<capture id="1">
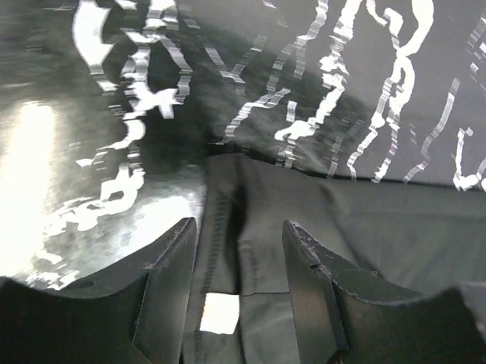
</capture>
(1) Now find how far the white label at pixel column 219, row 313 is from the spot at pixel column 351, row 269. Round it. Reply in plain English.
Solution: Going straight from the spot at pixel column 351, row 269 to the white label at pixel column 219, row 313 covers 15 cm.
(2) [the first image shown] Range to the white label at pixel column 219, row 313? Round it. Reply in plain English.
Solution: The white label at pixel column 219, row 313 has a depth from the camera of 21 cm.
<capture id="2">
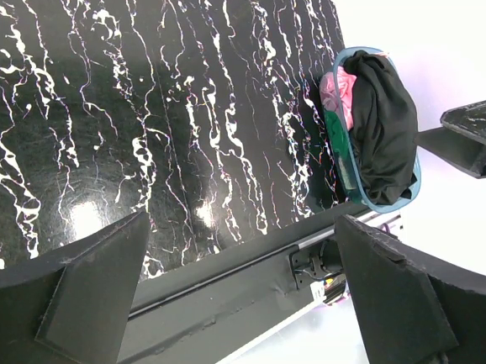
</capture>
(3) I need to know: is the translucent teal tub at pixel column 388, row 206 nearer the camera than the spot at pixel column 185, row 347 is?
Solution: No.
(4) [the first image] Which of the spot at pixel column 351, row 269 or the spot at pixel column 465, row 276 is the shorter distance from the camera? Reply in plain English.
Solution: Of the spot at pixel column 465, row 276 and the spot at pixel column 351, row 269, the one nearer the lens is the spot at pixel column 351, row 269.
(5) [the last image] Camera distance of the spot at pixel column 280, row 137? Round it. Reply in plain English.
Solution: From the lens, the spot at pixel column 280, row 137 is about 65 cm away.
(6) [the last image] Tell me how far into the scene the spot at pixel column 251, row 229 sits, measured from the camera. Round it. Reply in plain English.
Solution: The distance between the lens and the spot at pixel column 251, row 229 is 58 cm.
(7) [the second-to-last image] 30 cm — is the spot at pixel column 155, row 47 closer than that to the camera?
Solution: Yes.
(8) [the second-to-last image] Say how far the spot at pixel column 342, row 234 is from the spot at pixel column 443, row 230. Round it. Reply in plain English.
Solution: The spot at pixel column 443, row 230 lies at a distance from the spot at pixel column 342, row 234 of about 10 cm.
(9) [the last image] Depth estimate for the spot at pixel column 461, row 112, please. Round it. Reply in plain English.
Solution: The spot at pixel column 461, row 112 is at a depth of 27 cm.
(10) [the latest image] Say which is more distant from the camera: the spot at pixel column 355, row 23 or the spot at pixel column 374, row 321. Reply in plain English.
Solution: Given the spot at pixel column 355, row 23 and the spot at pixel column 374, row 321, the farther one from the lens is the spot at pixel column 355, row 23.
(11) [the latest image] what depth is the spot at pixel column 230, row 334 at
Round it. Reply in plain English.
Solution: The distance from the camera to the spot at pixel column 230, row 334 is 53 cm.
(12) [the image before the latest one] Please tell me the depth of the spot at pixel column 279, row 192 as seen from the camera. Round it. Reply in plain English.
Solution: The photo places the spot at pixel column 279, row 192 at a depth of 19 cm.
